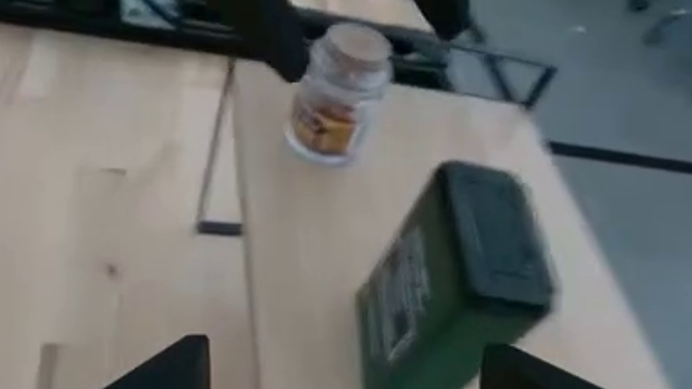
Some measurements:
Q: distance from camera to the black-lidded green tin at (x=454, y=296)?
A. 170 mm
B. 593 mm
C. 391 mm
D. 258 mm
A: A
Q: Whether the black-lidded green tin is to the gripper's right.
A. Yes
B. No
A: A
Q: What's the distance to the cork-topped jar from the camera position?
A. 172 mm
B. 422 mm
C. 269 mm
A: C
